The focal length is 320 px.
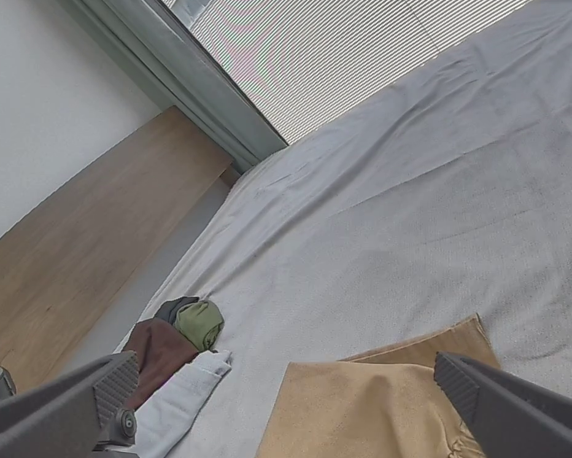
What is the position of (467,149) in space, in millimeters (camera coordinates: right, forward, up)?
(269, 421, 113)

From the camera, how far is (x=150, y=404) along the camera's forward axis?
444mm

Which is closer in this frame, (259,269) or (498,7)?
(259,269)

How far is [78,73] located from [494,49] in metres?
1.512

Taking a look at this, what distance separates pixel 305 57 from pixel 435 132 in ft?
2.690

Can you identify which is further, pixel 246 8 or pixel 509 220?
pixel 246 8

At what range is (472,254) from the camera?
29.8 cm

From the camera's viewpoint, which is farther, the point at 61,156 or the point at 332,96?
the point at 332,96

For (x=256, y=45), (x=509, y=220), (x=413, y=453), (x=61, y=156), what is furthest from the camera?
(x=256, y=45)

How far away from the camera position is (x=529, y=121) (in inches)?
13.94

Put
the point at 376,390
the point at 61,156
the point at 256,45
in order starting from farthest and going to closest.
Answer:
the point at 256,45, the point at 61,156, the point at 376,390

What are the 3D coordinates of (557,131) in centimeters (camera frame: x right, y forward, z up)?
(33.5, 30.4, 11.2)

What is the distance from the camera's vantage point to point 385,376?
0.754 ft

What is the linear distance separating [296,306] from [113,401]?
1.272 feet

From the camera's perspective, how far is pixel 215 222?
3.789 feet

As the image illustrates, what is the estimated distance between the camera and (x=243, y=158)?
143.7 centimetres

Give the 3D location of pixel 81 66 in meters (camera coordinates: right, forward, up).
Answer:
(-0.907, 1.136, 0.694)

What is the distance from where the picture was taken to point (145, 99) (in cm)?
133.1

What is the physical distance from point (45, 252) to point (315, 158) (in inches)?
34.97

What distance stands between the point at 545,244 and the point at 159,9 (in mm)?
1556

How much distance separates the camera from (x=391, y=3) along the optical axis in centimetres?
90.7

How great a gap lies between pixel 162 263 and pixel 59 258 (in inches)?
14.01

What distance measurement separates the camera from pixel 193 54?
117.4 centimetres
